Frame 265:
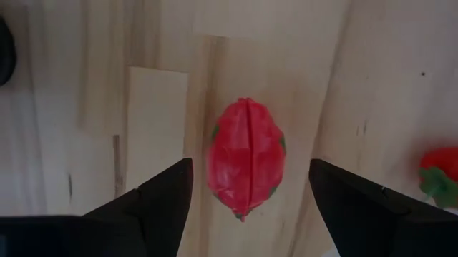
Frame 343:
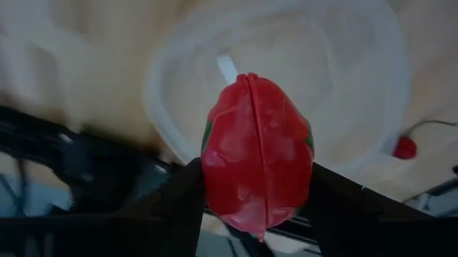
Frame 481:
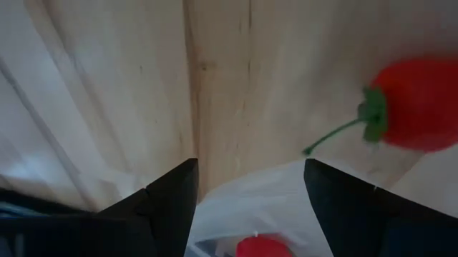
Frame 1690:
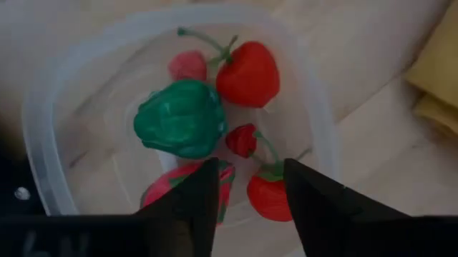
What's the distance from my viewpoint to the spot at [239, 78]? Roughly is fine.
0.13 m.
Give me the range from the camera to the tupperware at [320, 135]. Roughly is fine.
0.17 m.
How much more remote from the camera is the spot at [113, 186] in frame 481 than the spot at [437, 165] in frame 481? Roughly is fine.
0.12 m.
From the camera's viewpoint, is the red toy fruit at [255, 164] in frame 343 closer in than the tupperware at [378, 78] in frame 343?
Yes.
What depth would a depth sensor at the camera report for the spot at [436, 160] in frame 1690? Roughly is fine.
0.17 m.
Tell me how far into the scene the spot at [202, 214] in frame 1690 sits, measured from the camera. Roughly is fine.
0.07 m.
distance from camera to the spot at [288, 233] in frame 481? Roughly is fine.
0.22 m.
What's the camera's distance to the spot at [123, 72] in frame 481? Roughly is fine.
0.14 m.
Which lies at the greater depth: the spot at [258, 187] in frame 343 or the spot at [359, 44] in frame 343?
The spot at [359, 44] in frame 343.
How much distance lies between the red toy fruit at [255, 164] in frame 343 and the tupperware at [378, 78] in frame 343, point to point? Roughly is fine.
0.16 m.
